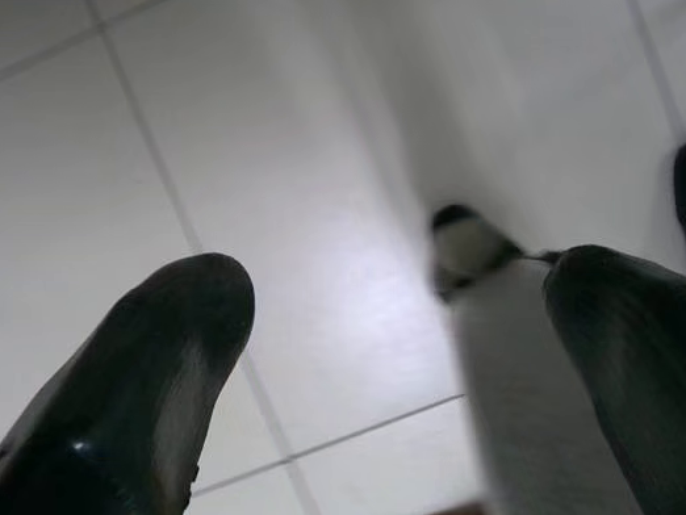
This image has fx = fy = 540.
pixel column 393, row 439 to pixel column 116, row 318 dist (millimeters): 626
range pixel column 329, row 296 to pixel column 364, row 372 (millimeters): 102
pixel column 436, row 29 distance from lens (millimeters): 580
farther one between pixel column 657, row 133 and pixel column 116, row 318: pixel column 657, row 133
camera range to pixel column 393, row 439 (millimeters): 655
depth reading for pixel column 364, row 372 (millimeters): 643
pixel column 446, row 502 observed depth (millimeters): 655
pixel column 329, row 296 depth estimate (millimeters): 632
